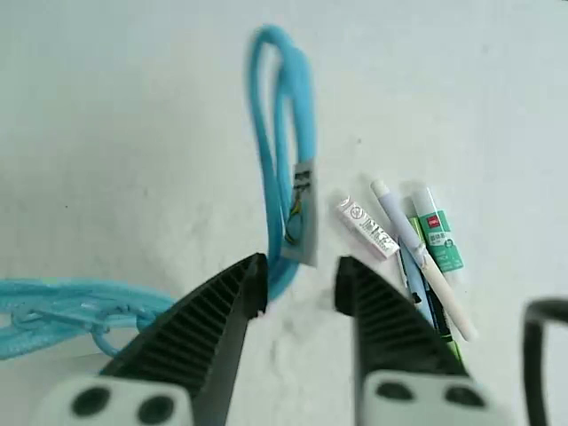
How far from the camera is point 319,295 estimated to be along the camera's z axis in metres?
0.38

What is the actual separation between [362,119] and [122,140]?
260 mm

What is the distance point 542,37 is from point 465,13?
9.1 cm

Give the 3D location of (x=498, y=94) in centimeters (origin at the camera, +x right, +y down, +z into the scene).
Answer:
(22.4, -13.0, 43.8)

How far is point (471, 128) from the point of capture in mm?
428

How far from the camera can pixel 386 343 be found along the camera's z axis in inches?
3.37

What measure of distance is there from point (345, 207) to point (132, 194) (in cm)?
21.9

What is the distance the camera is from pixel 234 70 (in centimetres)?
45.1

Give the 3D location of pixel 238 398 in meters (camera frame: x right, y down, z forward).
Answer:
(-0.049, 0.166, 0.360)

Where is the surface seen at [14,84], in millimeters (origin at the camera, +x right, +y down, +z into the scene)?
(-314, -146, 452)

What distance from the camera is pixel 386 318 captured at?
9.5 cm

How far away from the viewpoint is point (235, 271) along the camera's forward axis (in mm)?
128

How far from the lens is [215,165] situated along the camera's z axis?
42.2cm

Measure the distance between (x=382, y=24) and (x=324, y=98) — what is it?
116 millimetres

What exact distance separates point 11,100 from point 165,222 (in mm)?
232

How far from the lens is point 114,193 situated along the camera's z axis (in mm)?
416

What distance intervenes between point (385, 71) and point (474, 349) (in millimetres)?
301

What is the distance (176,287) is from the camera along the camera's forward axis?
0.39 m
